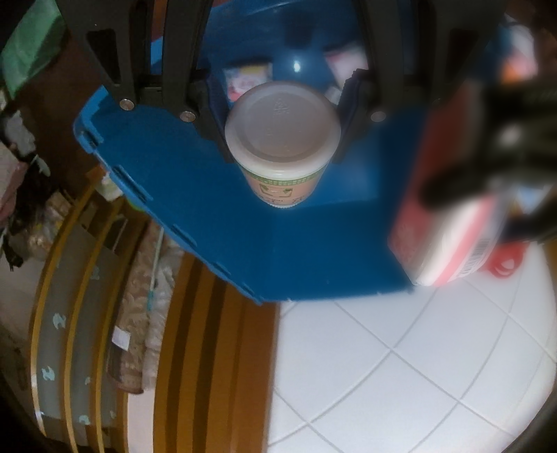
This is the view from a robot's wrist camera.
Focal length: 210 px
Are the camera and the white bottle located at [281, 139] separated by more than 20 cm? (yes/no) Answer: no
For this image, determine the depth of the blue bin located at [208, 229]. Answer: The camera is 33.4 cm from the blue bin located at [208, 229].
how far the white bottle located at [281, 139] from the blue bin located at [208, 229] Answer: Approximately 27.8 cm.
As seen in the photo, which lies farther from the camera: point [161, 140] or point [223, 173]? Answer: My answer is point [223, 173].
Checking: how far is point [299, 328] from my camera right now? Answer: Roughly 73.4 cm from the viewpoint.
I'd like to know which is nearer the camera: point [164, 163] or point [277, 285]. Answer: The closer one is point [164, 163].
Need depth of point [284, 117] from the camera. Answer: Maybe 8.9 cm.
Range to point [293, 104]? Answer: Approximately 9.0 cm.
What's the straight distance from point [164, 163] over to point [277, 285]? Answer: Around 39.6 cm, point to point.
